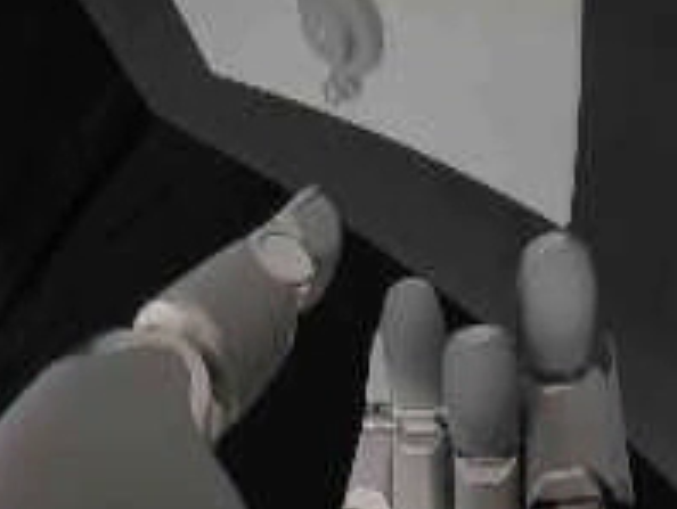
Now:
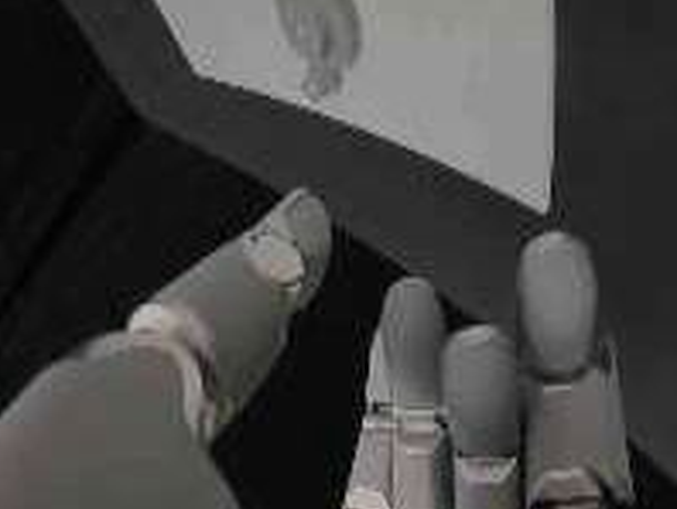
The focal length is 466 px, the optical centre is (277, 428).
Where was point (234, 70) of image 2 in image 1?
[252, 70]
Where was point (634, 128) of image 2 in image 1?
[651, 140]
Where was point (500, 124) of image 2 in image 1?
[520, 132]
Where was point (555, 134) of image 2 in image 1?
[573, 144]
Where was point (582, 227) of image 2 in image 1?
[598, 235]
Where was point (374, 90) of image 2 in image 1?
[394, 95]
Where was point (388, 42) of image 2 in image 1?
[409, 48]
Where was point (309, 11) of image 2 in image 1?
[331, 15]
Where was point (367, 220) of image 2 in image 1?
[369, 220]
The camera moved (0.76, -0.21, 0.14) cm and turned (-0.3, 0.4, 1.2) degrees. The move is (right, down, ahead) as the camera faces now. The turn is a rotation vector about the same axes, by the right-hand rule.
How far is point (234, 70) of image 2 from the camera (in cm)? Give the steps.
Same point in image 1: (252, 70)
Lens distortion: too large to triangulate
Depth by eye ≈ 37.3 cm
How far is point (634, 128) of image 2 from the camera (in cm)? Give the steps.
Same point in image 1: (651, 140)
Lens distortion: too large to triangulate
Depth by eye ≈ 14.3 cm
